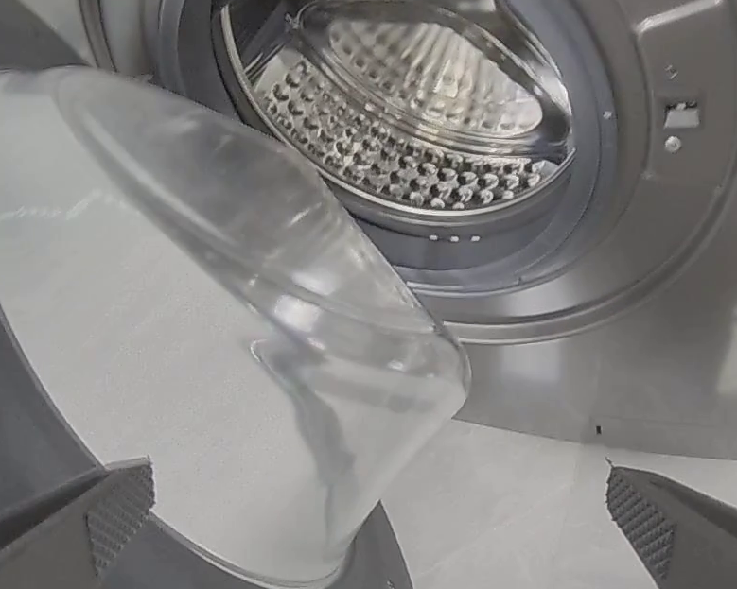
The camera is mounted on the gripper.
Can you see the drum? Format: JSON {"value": true}
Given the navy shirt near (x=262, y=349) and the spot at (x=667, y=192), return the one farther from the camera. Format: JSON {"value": null}
